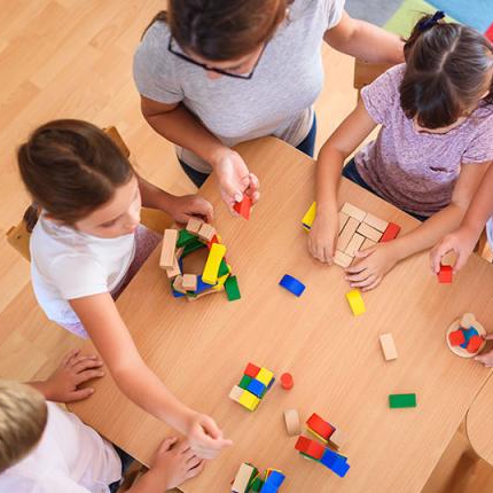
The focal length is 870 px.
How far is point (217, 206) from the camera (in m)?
1.627
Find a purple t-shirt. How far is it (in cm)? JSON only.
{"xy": [419, 153], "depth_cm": 171.6}
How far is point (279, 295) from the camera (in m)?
1.560
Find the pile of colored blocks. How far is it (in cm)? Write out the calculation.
Location: (210, 270)
Edges: (171, 229), (232, 300)
Size in the image = √((232 − 171)² + (300 − 229)²) = 94 px
Actual size ≈ 16.7 cm
Distance = focal length × actual size ÷ size in the image = 870 × 16.7 ÷ 94 = 154.6 cm
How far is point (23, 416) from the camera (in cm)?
129.7
